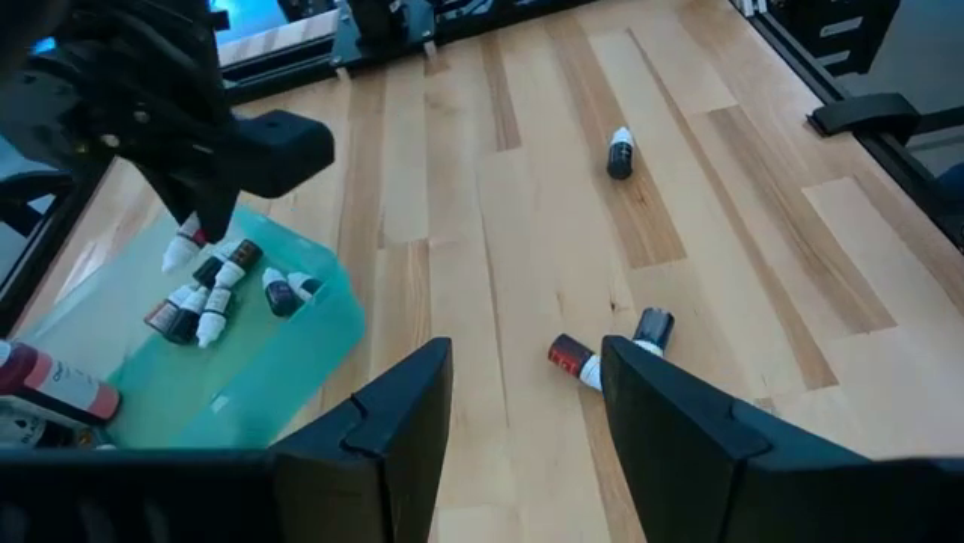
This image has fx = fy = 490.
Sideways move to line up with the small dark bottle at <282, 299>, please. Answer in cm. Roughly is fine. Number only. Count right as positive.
-16
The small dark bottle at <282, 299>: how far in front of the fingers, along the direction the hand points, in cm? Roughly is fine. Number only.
24
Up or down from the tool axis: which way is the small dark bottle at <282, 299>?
down
